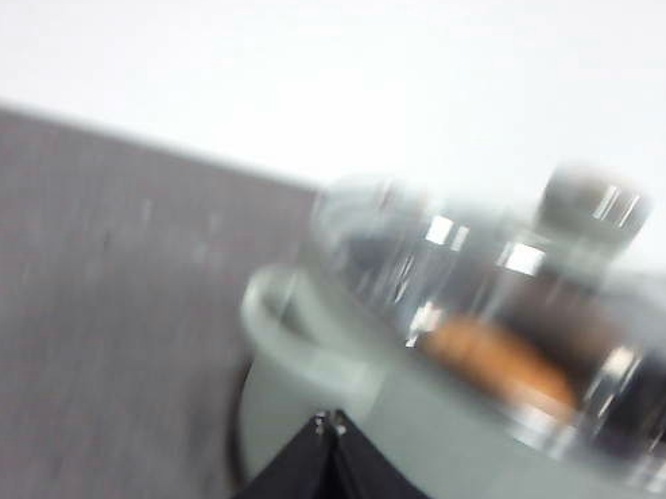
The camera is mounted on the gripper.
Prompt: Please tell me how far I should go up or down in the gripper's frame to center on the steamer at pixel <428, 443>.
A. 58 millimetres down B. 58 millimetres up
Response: A

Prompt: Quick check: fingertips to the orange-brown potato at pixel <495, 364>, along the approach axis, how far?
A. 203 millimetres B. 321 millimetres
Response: A

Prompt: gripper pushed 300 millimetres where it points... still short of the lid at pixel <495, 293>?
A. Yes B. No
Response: B

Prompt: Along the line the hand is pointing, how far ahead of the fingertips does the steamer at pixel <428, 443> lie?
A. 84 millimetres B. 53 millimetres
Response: A

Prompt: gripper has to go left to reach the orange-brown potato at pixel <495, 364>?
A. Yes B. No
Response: B

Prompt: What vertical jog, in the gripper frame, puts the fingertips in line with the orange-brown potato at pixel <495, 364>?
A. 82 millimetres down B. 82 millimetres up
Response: A

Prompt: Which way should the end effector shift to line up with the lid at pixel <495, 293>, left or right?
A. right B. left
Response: A

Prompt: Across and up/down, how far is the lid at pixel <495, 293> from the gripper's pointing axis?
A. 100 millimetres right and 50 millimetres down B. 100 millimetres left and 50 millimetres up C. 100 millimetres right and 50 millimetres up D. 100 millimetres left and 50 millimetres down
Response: A

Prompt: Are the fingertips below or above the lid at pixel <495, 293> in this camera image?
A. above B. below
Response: B

